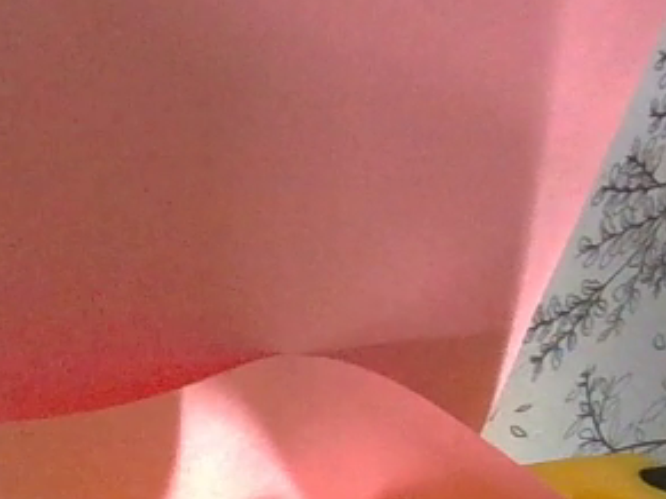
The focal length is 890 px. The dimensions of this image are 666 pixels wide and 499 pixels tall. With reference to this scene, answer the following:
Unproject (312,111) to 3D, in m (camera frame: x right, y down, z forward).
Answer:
(-0.002, -0.014, 0.089)

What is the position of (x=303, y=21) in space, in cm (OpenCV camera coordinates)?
(-0.3, -2.2, 8.4)

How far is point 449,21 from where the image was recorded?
0.096 m

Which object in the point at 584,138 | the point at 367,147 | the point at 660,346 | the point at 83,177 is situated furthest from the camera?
the point at 660,346

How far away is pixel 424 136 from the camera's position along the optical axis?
10.1 centimetres

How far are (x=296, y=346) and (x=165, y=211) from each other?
0.084 feet

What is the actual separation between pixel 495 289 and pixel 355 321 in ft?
0.083

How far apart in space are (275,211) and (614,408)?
9.6cm

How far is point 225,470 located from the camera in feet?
0.322

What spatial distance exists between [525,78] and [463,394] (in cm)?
4.5

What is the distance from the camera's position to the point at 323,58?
0.088 m

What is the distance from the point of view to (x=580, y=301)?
0.455 feet

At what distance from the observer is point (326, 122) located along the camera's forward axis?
3.58 inches

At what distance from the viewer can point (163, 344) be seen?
3.45 inches

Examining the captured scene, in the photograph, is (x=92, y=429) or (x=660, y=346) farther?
(x=660, y=346)

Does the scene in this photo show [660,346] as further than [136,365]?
Yes

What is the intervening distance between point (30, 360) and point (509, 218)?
0.212 ft

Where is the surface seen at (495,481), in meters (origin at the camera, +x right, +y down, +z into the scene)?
(0.020, 0.029, 0.112)

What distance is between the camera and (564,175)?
12.2 cm

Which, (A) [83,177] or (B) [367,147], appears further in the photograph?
(B) [367,147]

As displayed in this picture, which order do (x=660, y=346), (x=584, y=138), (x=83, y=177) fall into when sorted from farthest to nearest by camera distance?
1. (x=660, y=346)
2. (x=584, y=138)
3. (x=83, y=177)

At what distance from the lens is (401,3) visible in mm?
91
